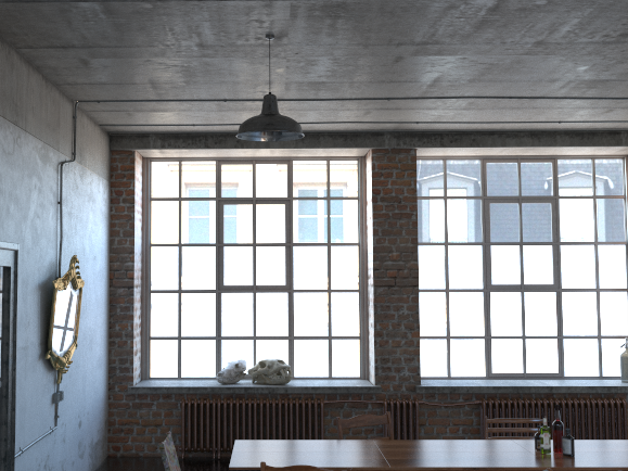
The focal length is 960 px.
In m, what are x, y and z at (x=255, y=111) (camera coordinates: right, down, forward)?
(-0.63, -1.33, 10.22)

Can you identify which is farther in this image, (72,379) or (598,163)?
(598,163)

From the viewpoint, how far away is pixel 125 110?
32.9 ft

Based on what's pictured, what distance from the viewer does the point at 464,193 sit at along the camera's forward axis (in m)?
12.7

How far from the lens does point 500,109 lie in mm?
10297

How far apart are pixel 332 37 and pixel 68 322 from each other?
12.5 feet

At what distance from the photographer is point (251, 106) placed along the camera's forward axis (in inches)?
392

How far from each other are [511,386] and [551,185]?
2763 millimetres

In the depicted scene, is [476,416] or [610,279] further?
[610,279]

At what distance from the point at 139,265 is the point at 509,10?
690 centimetres

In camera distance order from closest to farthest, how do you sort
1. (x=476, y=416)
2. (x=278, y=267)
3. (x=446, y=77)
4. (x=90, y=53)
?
(x=90, y=53), (x=446, y=77), (x=476, y=416), (x=278, y=267)

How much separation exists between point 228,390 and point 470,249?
364 centimetres

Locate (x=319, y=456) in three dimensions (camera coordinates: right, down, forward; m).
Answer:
(0.03, 1.50, 6.66)

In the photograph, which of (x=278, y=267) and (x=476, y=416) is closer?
(x=476, y=416)

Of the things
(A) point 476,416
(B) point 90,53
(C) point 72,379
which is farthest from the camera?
(A) point 476,416

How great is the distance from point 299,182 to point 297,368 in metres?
2.40

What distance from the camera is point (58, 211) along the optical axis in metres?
8.80

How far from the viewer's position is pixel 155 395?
1161cm

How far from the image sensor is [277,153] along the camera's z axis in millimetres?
12174

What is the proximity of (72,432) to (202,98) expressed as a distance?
140 inches

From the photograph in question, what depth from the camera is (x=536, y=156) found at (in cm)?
1267

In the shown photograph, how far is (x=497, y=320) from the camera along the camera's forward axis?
41.4 feet

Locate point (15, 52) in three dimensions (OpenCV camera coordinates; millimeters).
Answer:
(-2315, -1418, 7292)
